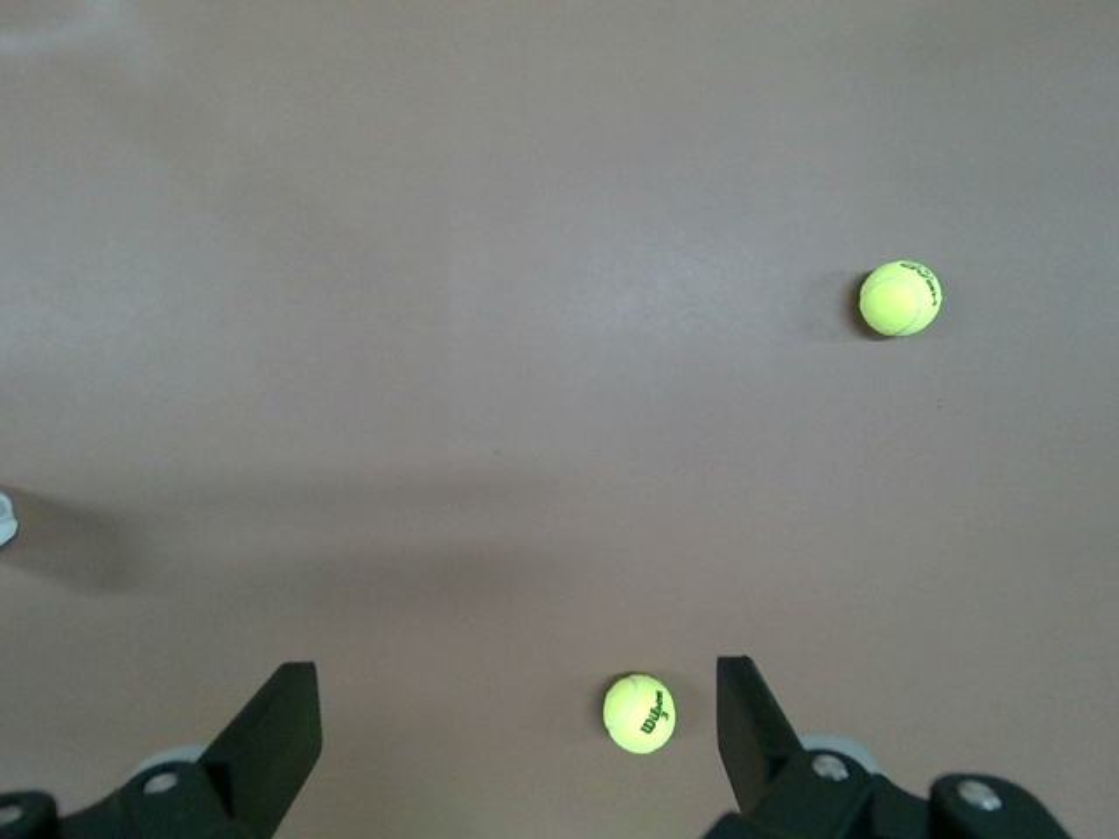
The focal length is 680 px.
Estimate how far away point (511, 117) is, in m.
0.622
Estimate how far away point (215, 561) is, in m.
0.661
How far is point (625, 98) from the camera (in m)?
0.621
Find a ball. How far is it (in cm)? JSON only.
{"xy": [899, 296], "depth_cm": 58.9}
